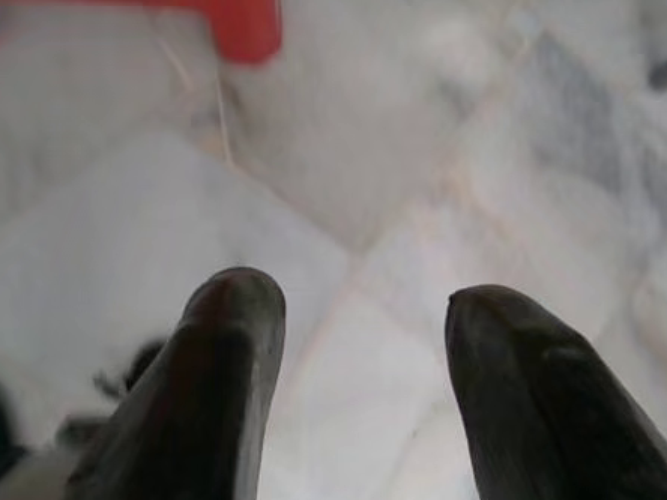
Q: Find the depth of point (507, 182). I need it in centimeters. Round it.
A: 69 cm.
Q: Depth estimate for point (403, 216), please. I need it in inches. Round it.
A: 26 in.
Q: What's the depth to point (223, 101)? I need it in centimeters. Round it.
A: 65 cm.
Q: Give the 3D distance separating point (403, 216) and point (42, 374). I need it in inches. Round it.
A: 16 in.
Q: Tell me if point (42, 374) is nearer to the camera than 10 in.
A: No.
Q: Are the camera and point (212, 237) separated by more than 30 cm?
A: Yes.
